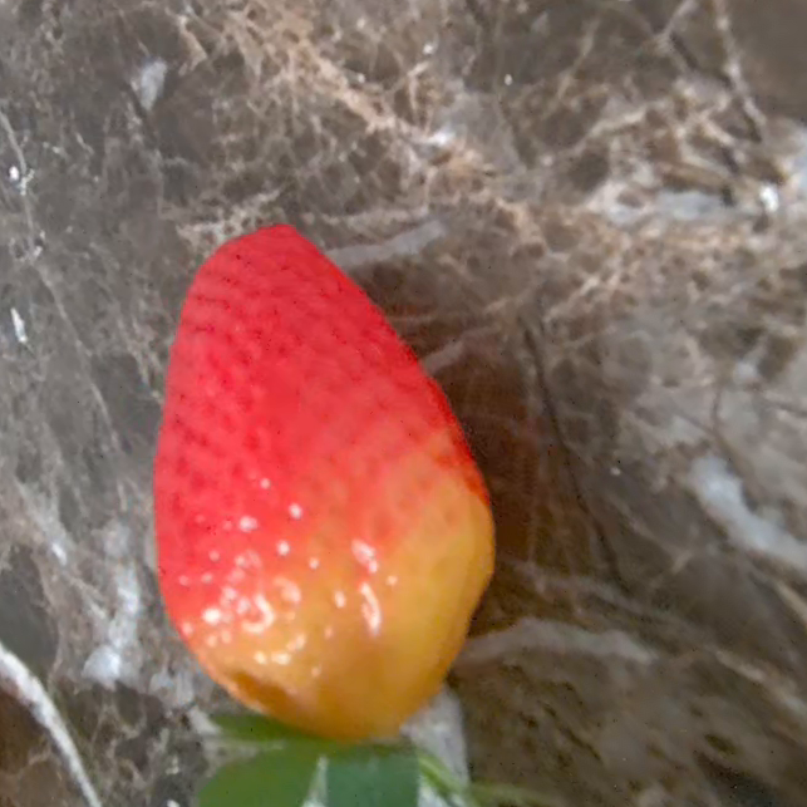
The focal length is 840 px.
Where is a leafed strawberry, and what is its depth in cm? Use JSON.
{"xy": [314, 488], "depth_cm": 8.9}
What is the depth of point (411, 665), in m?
0.088
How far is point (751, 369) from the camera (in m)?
0.092
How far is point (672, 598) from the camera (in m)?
0.095
